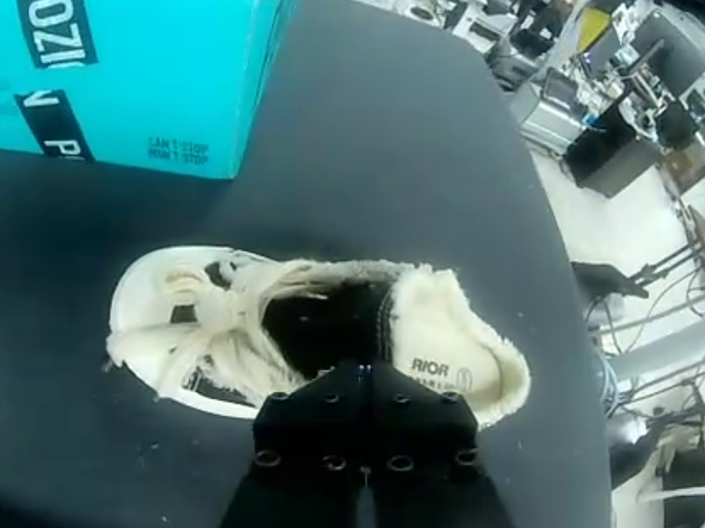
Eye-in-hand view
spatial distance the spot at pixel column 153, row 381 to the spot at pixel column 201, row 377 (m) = 0.034
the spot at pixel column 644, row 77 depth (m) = 1.340
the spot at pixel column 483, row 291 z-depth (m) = 0.304
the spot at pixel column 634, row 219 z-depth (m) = 1.977
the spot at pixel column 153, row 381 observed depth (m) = 0.160
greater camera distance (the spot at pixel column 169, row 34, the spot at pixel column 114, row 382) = spot at pixel column 114, row 382
